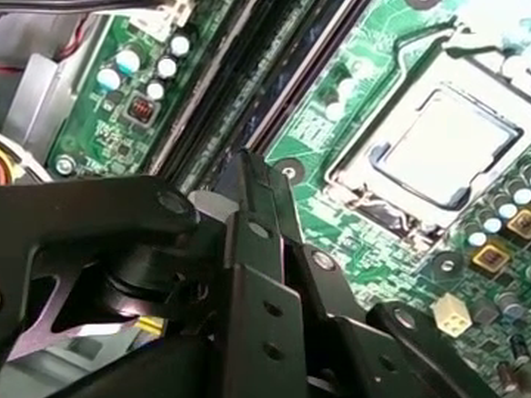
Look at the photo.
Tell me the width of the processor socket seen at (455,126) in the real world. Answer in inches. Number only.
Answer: 2.6
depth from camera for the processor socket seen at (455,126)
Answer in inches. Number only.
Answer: 7.7
